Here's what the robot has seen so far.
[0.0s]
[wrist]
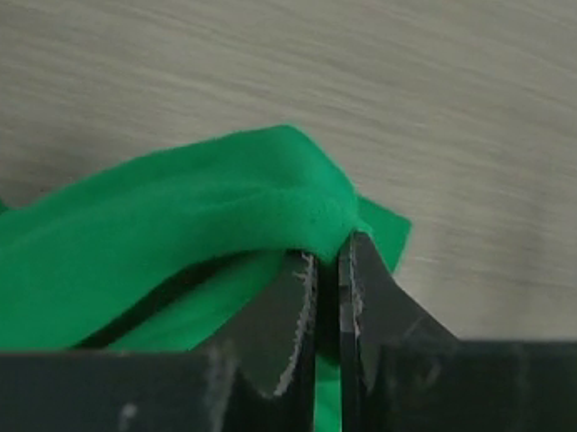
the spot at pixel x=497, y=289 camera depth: 61.1 centimeters
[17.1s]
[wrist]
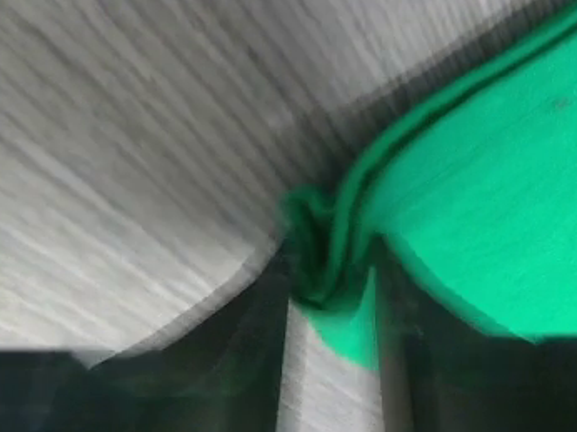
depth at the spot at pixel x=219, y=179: 13.4 centimeters
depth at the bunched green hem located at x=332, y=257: 14.8 centimeters
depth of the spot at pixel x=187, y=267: 15.1 centimeters
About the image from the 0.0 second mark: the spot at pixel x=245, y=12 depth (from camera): 53.0 centimeters
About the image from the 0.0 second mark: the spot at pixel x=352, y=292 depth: 10.3 centimeters
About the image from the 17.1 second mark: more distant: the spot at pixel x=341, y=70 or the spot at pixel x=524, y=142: The spot at pixel x=524, y=142
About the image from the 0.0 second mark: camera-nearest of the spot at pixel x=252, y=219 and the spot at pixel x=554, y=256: The spot at pixel x=252, y=219
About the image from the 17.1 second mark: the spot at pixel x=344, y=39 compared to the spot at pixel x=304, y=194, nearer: The spot at pixel x=344, y=39
